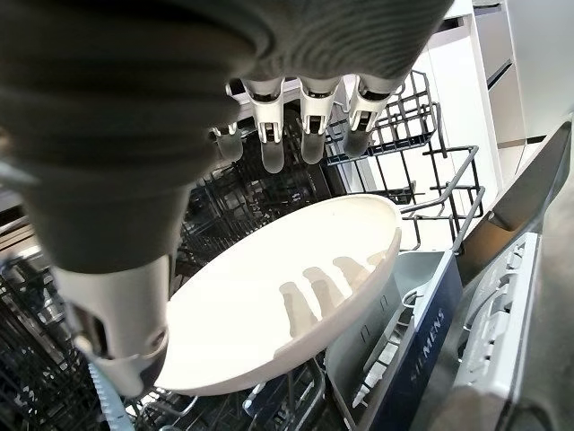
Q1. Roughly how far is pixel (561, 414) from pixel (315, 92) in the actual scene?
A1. approx. 6.2 in

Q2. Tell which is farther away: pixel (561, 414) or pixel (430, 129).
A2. pixel (430, 129)

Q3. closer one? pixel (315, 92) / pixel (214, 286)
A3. pixel (315, 92)

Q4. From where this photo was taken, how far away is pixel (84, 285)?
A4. approx. 2.4 in

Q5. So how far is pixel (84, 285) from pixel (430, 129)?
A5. approx. 16.1 in

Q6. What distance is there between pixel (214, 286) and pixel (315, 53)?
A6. approx. 9.7 in

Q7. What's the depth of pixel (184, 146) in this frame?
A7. approx. 2.3 in

